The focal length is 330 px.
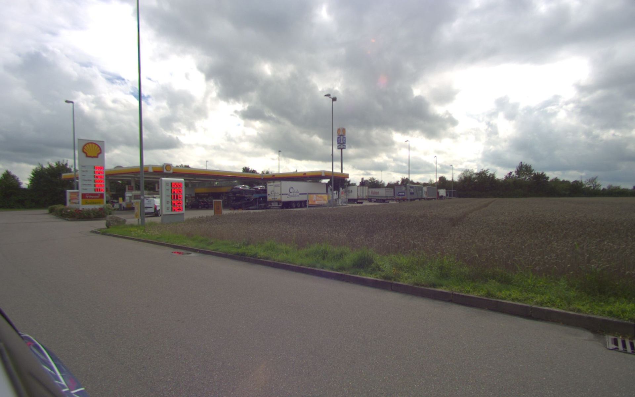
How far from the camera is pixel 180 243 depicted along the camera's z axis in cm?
1095

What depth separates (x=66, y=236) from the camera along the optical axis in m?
15.1

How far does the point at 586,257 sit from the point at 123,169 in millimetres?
48462

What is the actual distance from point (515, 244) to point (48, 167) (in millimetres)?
86454

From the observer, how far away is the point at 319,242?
8743mm

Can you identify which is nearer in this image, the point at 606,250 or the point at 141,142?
the point at 606,250

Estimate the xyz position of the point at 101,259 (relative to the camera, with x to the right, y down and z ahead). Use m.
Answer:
(-5.56, 1.60, 8.67)

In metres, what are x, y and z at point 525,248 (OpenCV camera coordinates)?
(3.97, 0.92, 6.16)

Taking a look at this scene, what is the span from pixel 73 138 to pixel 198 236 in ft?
112

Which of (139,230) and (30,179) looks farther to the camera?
(30,179)

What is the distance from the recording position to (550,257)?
18.5ft

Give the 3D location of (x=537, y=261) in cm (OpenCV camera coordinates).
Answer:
(394, 109, 577)

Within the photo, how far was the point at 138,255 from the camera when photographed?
939 cm

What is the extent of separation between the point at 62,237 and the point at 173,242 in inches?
287

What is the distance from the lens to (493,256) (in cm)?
606

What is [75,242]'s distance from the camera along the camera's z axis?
502 inches

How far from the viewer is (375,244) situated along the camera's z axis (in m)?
8.93

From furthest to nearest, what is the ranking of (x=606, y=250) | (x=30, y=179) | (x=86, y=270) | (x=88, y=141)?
(x=30, y=179), (x=88, y=141), (x=86, y=270), (x=606, y=250)

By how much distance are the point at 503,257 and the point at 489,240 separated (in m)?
0.94

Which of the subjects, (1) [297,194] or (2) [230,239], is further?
(1) [297,194]

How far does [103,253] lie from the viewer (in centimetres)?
993

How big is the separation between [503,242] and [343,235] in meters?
3.71

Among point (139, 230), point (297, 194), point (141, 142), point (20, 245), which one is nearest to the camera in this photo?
point (20, 245)
